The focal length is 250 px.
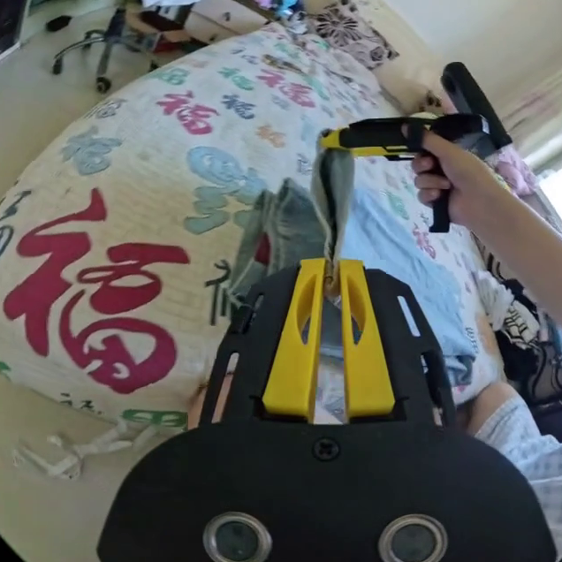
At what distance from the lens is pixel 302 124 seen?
2.086 ft

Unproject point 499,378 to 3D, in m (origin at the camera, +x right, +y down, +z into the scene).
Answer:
(0.853, 0.433, 0.708)

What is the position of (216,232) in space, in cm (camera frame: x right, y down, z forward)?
(-9.6, -6.8, 35.8)

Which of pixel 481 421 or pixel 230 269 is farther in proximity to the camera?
pixel 481 421

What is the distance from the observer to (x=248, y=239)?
37.2 centimetres

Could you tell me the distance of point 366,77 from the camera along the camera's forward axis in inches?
52.52

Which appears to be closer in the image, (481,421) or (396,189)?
(481,421)

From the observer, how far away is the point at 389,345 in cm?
7.5

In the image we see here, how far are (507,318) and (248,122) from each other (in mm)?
1262

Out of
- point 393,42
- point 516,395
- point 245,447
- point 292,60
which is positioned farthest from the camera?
point 393,42

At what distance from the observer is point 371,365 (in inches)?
2.80

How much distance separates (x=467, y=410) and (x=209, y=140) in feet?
3.43

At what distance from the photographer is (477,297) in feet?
2.86

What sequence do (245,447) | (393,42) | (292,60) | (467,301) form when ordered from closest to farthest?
(245,447)
(467,301)
(292,60)
(393,42)

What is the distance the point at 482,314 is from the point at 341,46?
2044 mm

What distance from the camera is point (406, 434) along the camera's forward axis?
0.05 m

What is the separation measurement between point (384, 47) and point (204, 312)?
2.35m

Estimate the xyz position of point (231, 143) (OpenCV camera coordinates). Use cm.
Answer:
(-11.0, -27.0, 45.3)

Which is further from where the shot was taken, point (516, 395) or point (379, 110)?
point (379, 110)

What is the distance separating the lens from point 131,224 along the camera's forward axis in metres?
0.28

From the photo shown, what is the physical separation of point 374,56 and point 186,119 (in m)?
1.98

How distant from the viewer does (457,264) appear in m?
0.85

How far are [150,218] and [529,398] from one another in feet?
5.60
